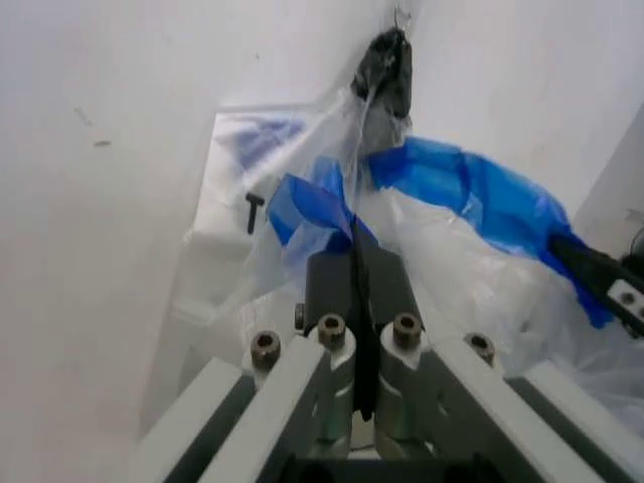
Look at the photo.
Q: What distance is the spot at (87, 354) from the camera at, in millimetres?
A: 342
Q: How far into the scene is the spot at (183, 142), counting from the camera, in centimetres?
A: 30.5
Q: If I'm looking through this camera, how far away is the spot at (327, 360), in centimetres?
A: 7.7
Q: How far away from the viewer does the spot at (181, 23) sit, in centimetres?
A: 27.1
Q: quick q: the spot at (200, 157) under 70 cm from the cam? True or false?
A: true
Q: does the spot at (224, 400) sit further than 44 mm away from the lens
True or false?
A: true
